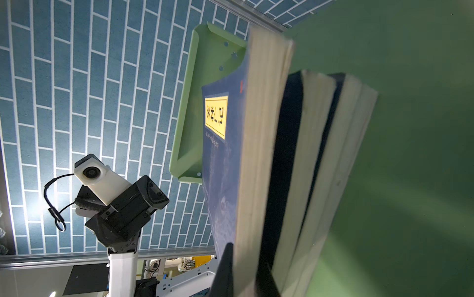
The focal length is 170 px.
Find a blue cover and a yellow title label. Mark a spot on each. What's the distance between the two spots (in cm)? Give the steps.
Blue cover: pixel (221, 151), depth ≈ 14.1 cm
Yellow title label: pixel (216, 104), depth ≈ 15.8 cm
Gap in the image plane ≈ 4.2 cm
Depth gap = 15.8 - 14.1 = 1.7 cm
Straight-line distance = sqrt(gap in the image plane^2 + depth gap^2) = sqrt(4.2^2 + 1.7^2) = 4.5 cm
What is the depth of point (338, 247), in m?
0.094
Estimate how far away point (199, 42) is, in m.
0.214
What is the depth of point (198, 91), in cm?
23.2
